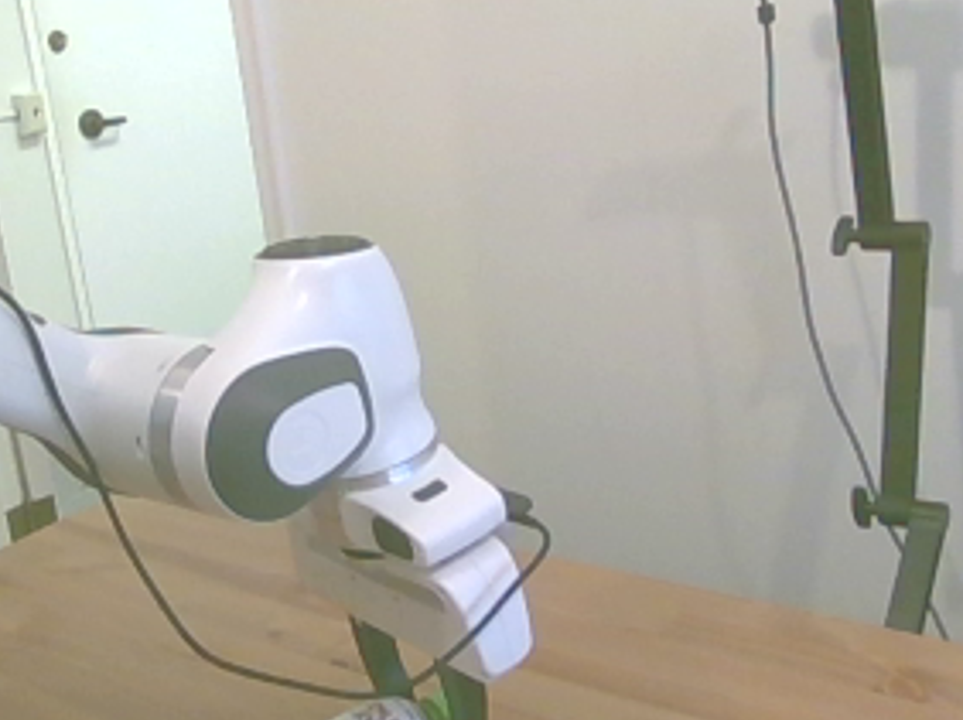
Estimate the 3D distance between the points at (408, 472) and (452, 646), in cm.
10.3
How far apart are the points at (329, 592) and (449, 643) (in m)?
0.128
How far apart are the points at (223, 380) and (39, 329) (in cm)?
11.2
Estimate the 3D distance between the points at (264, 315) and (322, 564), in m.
0.224
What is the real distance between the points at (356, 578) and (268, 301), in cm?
21.1
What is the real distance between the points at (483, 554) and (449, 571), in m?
0.024
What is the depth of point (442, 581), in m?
0.738
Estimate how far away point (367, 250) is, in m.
0.744
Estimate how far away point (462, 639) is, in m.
0.756
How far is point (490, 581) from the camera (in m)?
0.745
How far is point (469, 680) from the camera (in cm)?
79.9
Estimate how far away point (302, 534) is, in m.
0.879
